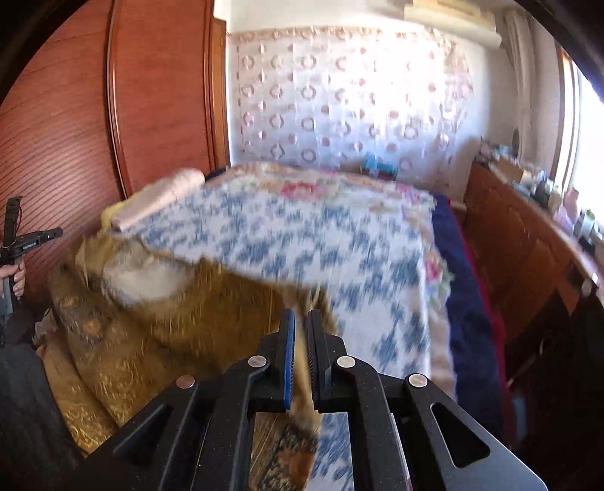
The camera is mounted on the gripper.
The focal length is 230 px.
The distance from the camera to pixel (148, 137) is 845 millimeters.
From where the picture was taken, pixel (266, 149) is about 2219 millimeters away.
The depth at pixel (265, 363) is 78 millimeters.
From the viewpoint of this photo, pixel (466, 91) is 1247 millimeters away.
